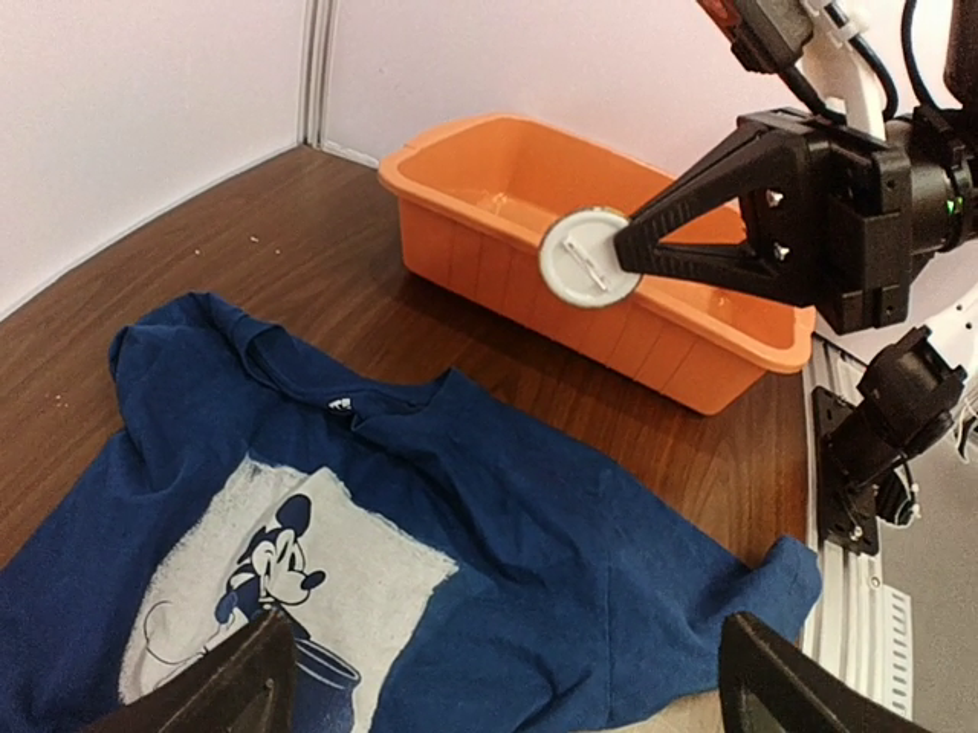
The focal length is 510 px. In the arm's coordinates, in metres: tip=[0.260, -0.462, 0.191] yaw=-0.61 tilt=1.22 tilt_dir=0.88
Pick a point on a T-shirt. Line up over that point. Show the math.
T-shirt: at (474, 576)
Spot straight below the gripper: (431, 731)
Gap right in the picture ≈ 0.018 m
Gap up in the picture ≈ 0.091 m
Picture right, in the arm's axes = (cos(yaw), sin(yaw)) = (cos(-0.61), sin(-0.61)) = (0.820, -0.573)
Picture up, in the arm's axes = (-sin(yaw), cos(yaw)) = (0.573, 0.820)
Move = gap right × picture right + gap up × picture up = 0.018 × (0.820, -0.573) + 0.091 × (0.573, 0.820) = (0.067, 0.064) m
Target = tip + move = (0.260, -0.462) + (0.067, 0.064) = (0.327, -0.398) m
Distance to move = √(0.067² + 0.064²) = 0.093 m
Lined up to begin with (within 0.02 m)? 0.093 ≥ 0.02, so no
